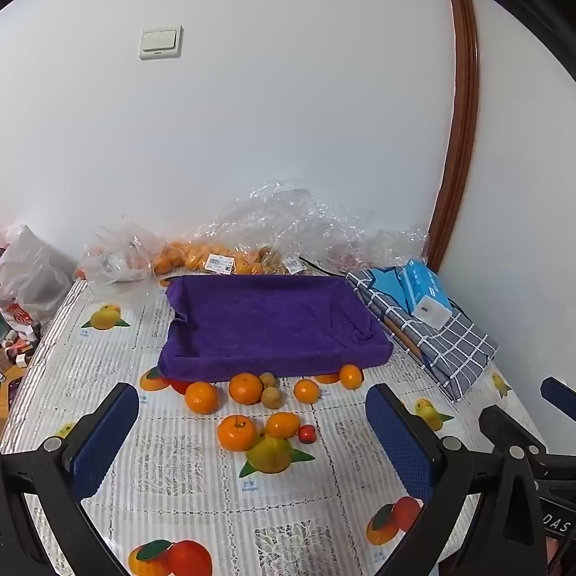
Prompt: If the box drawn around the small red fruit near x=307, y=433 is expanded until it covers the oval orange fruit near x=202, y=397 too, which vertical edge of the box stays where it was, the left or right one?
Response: right

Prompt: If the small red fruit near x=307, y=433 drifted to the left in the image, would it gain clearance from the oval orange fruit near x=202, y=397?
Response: no

